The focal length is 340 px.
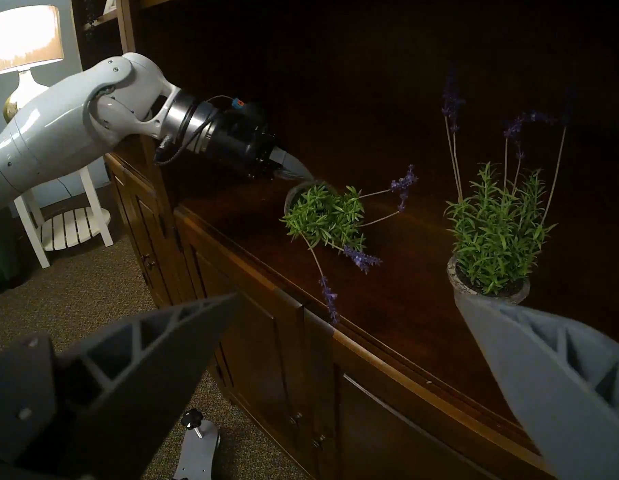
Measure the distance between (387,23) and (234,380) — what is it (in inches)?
36.65

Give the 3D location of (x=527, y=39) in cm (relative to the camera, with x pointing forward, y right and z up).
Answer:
(35.7, 28.0, 26.0)

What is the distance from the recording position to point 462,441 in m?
0.327

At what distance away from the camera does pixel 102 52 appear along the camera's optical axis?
0.943 metres

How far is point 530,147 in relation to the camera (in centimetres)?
41.9

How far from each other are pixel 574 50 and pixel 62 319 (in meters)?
1.984

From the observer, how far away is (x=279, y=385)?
0.663 meters

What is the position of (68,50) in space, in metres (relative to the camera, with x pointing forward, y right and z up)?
(1.759, -1.476, 1.103)

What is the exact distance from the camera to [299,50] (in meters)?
0.655

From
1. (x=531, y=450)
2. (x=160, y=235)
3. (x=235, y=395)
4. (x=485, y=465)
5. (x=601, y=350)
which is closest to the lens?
(x=601, y=350)

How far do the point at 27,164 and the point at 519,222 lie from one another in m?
0.625

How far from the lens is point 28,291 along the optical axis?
5.438 ft

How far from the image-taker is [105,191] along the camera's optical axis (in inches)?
97.46

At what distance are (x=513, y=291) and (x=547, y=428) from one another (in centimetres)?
34.4

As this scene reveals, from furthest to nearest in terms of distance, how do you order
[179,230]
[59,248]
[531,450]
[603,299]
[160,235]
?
[59,248] → [160,235] → [179,230] → [603,299] → [531,450]

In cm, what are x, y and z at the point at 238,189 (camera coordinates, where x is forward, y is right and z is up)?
(76.9, -16.5, 11.4)

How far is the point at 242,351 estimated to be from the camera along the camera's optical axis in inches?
29.93

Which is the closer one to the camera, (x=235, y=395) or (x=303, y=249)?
(x=303, y=249)

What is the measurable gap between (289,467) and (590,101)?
3.698ft

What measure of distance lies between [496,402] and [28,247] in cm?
256.9

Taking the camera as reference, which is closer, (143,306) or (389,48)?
(389,48)

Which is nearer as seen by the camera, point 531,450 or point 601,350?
point 601,350

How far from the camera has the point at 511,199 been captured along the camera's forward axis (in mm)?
326
